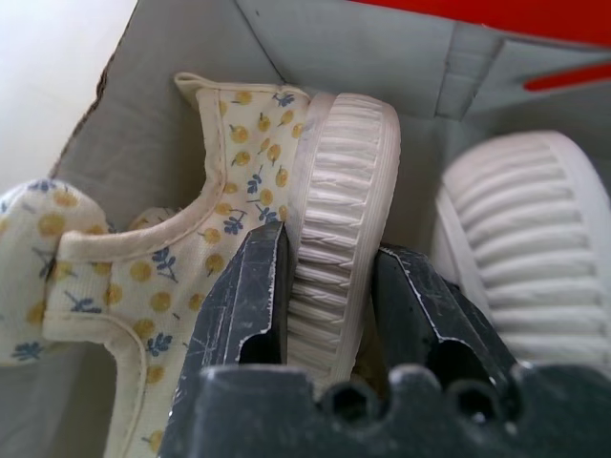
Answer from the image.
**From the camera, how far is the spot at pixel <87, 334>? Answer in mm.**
85 mm

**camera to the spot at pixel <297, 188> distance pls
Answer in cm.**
9.5 cm

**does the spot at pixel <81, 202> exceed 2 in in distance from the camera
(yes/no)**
yes

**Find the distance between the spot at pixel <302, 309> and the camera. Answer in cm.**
9.3 cm

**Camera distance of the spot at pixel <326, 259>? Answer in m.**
0.091 m

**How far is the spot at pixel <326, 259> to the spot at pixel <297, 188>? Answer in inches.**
0.8 in

